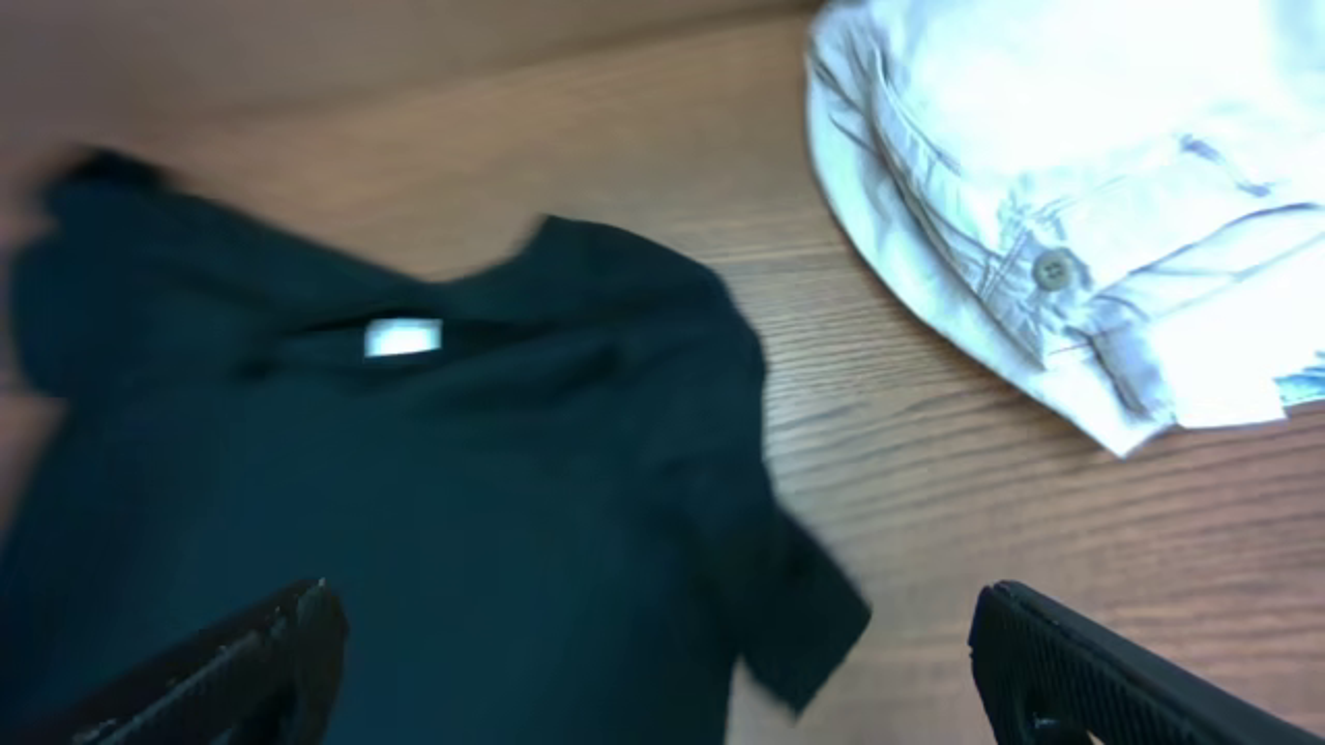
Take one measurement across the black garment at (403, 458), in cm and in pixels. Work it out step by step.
Actual size: about 41.5 cm
Opposite edges: (55, 439), (766, 479)
Size in pixels = sqrt((766 - 55)^2 + (479 - 439)^2) = 712 px
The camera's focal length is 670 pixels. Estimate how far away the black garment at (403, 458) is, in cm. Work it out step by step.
Depth = focal length * actual size / size in pixels = 670 * 41.5 / 712 = 39.1 cm
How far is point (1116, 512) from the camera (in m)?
0.344
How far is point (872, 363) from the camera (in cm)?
36.9
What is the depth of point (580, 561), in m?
0.356
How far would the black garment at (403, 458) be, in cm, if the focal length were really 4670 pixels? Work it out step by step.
Depth = focal length * actual size / size in pixels = 4670 * 41.5 / 712 = 272.2 cm
